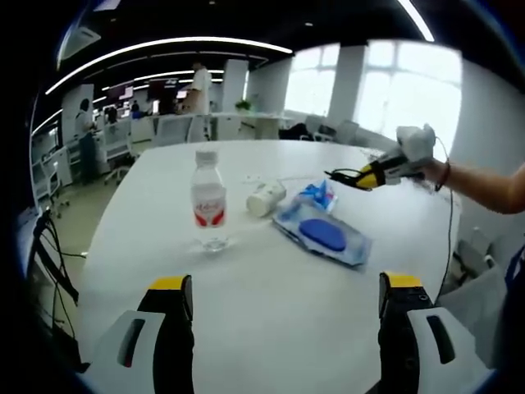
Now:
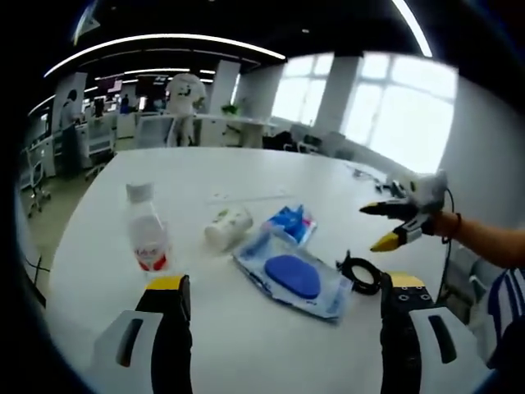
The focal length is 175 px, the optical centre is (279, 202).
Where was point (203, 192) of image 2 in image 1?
[236, 175]
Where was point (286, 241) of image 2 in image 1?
[315, 208]
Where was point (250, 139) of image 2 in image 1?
[266, 133]
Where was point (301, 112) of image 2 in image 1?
[313, 104]
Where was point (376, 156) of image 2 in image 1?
[389, 142]
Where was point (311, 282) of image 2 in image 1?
[338, 239]
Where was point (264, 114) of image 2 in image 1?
[277, 108]
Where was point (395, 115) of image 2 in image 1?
[405, 101]
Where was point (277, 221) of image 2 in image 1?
[306, 193]
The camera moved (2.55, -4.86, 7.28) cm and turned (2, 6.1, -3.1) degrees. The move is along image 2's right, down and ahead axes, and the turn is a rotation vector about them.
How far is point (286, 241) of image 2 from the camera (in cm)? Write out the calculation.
Same point in image 1: (315, 208)
Lens distortion: small
Corrected for the turn = (315, 208) rotated by (-2, -6.1, 3.1) degrees = (295, 215)
Disparity in y = 215 − 241 = -26 px
Pixels from centre = 215 − 202 = 13 px
Depth = (focal length × move down − pixels from centre × move ahead) / disparity = (175 × (-4.86) − 13 × 7.28) / (-26) = (-850.5 − 94.64) / (-26) = -945.14 / (-26) = 36.4 cm
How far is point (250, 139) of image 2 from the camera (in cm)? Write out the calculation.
Same point in image 1: (266, 133)
Lens distortion: small
Corrected for the turn = (266, 133) rotated by (-2, -6.1, 3.1) degrees = (251, 138)
Disparity in x = 251 − 250 = 1 px, too small to triangulate
Estimated depth ≈ 345.0 cm
